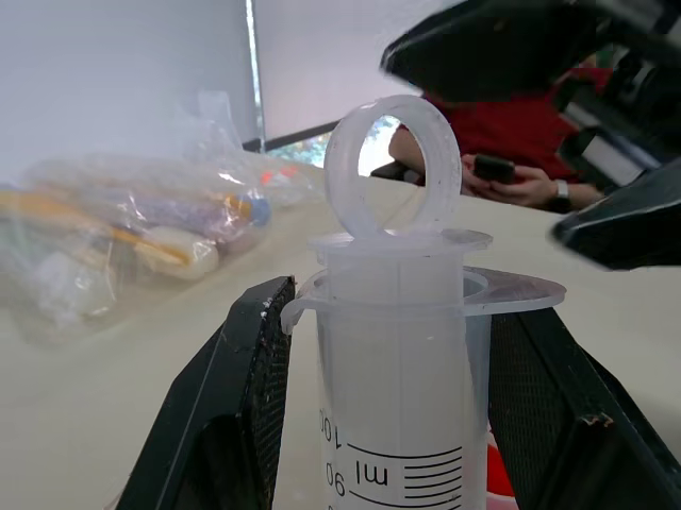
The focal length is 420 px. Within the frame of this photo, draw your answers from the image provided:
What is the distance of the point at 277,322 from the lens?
0.277 feet

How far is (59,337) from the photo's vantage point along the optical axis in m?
0.350

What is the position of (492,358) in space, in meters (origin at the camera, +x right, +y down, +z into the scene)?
(0.031, 0.021, 0.084)

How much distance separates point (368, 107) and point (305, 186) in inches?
19.99

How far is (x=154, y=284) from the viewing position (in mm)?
403

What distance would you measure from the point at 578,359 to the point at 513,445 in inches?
0.86

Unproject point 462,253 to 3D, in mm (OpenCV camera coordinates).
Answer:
(22, -1, 76)

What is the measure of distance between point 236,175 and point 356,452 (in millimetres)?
453

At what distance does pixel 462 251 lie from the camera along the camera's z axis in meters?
0.076

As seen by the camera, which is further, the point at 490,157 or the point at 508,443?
the point at 490,157

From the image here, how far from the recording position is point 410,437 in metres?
0.077

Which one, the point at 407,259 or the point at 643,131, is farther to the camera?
the point at 643,131

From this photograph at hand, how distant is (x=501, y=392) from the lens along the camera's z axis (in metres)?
0.080

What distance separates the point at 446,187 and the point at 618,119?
0.240ft

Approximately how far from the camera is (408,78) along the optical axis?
0.347 ft

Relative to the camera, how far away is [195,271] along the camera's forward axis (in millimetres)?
404
